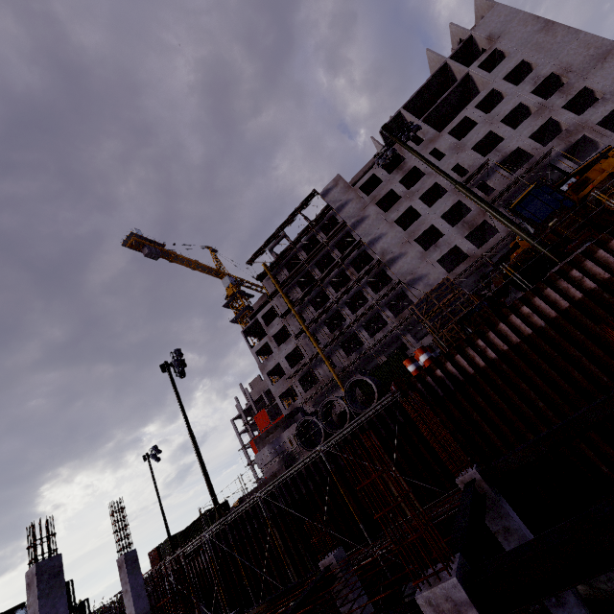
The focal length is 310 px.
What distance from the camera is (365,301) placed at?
1834 inches

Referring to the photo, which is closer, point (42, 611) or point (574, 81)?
point (42, 611)

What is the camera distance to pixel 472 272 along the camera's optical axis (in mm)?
34594

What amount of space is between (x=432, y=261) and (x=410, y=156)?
15.2m

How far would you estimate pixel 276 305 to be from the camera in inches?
1870

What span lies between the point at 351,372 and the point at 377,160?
27527 millimetres

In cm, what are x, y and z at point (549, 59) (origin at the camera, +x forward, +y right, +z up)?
(3475, 2742, 2807)

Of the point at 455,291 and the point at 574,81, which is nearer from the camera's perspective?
the point at 455,291

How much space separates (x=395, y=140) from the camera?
54.7 feet

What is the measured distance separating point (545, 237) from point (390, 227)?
1045 inches

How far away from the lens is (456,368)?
40.8 feet

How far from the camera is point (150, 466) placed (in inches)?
1314

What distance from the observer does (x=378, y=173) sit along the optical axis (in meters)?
43.1

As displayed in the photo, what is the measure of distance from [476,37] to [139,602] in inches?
2450

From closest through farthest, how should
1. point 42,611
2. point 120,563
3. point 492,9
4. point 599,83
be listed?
point 42,611
point 120,563
point 599,83
point 492,9

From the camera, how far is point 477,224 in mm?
35281

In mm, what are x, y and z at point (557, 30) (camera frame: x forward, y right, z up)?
(34875, 28499, 31442)

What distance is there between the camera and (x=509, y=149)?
115 feet

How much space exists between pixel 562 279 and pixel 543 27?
1727 inches

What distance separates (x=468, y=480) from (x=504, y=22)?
5400 cm

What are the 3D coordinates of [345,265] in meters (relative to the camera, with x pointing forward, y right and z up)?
(42.97, 5.44, 5.84)

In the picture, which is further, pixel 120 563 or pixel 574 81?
pixel 574 81

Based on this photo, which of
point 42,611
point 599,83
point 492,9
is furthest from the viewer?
point 492,9
